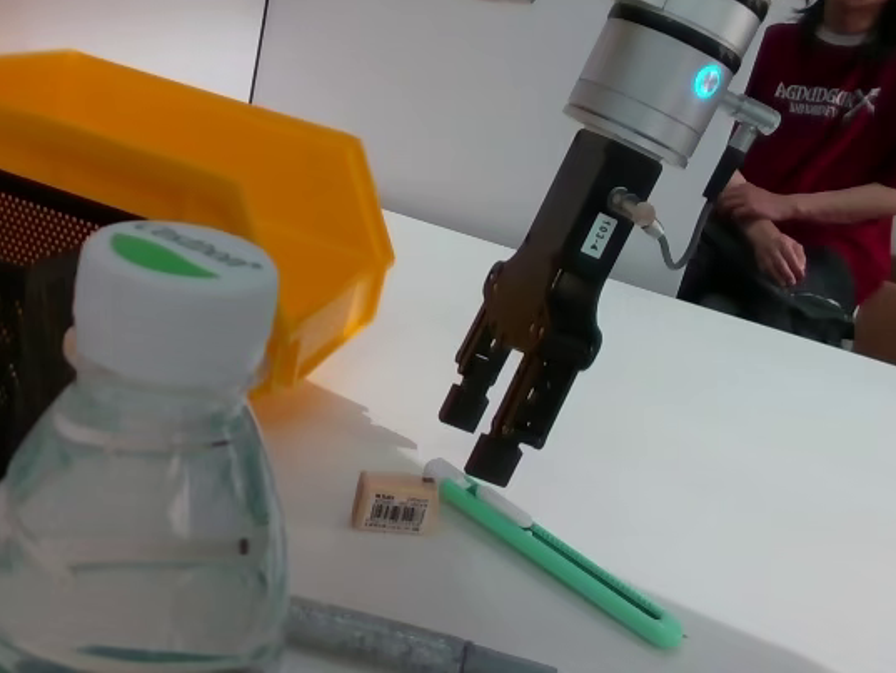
The bottle at pixel (125, 551) and the eraser at pixel (392, 505) sit about 26 centimeters from each other.
In the real world, the longest dimension of the eraser at pixel (392, 505) is about 4 centimeters.
From where the picture was taken, the eraser at pixel (392, 505) is about 42 centimeters away.
